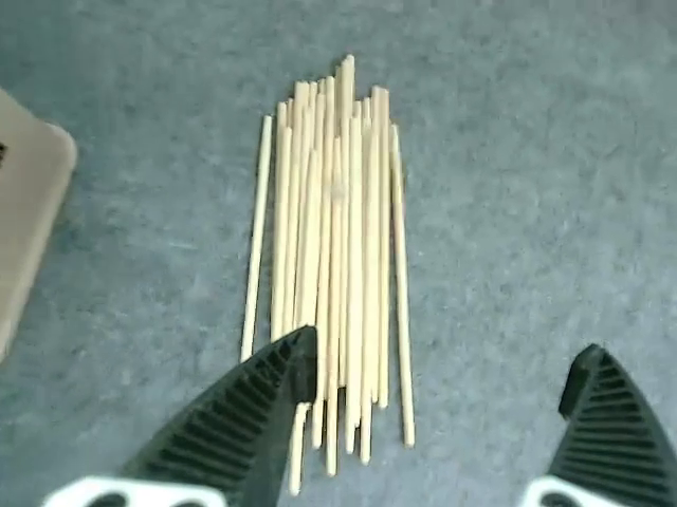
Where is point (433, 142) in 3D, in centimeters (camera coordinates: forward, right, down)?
(29.9, 5.2, -7.0)

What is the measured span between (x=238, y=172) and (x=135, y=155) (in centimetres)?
5.7

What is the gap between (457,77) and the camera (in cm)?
30.8

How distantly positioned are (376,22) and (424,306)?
18.3 centimetres

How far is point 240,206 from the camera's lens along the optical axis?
0.275 metres

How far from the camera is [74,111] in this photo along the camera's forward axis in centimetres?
27.1

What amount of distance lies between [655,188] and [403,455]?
23.8 centimetres

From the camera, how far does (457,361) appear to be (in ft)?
0.922

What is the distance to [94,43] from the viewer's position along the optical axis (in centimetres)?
27.9

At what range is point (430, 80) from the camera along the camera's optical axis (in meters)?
0.305

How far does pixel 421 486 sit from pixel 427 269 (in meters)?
0.122

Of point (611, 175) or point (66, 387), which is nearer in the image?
point (66, 387)

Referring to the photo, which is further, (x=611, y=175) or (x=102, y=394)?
(x=611, y=175)

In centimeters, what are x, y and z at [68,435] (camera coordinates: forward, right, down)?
(24.4, -14.4, 9.3)

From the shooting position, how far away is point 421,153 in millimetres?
297

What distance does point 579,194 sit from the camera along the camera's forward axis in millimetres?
309

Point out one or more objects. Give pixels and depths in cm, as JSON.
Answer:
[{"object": "basket", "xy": [26, 211], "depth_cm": 23.8}, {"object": "chopsticks", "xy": [333, 233], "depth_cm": 27.9}]
